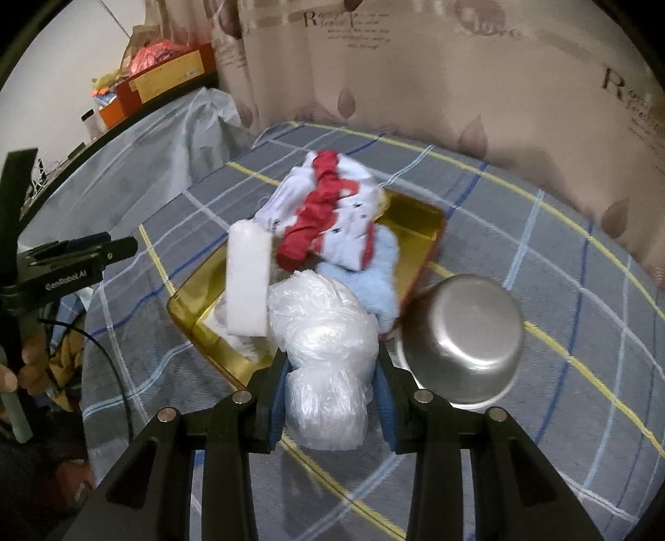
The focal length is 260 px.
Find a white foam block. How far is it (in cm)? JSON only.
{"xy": [250, 245], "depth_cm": 15.1}
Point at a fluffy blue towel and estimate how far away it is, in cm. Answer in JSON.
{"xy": [373, 286], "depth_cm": 16.4}
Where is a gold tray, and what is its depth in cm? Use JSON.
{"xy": [416, 222], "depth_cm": 26.8}
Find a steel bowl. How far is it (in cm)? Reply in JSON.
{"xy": [460, 335], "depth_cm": 16.7}
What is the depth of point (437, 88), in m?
0.303
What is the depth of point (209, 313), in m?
0.247
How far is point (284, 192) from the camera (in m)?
0.190
